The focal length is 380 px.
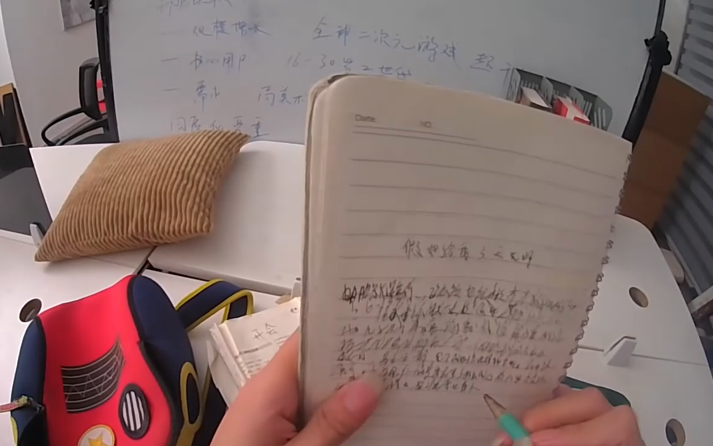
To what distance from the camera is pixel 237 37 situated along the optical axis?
0.82m

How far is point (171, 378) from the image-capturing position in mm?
329

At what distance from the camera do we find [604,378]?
46.1cm

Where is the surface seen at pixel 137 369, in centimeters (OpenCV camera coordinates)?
(-23.8, 15.3, 33.5)

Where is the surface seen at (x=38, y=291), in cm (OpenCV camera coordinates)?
(-61.6, 10.6, 52.9)

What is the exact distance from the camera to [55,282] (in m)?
0.55

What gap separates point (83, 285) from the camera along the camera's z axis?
56.7 cm

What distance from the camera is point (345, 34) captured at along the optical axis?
800 mm

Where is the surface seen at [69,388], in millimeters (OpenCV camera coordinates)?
(-375, 202, 349)

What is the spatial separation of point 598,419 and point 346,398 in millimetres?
119

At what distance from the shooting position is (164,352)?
35.5cm

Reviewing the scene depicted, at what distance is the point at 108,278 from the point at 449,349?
66.6 centimetres

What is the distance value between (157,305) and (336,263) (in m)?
0.41

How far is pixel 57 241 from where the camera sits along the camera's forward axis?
1.841 ft

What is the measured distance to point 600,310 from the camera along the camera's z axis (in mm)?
591
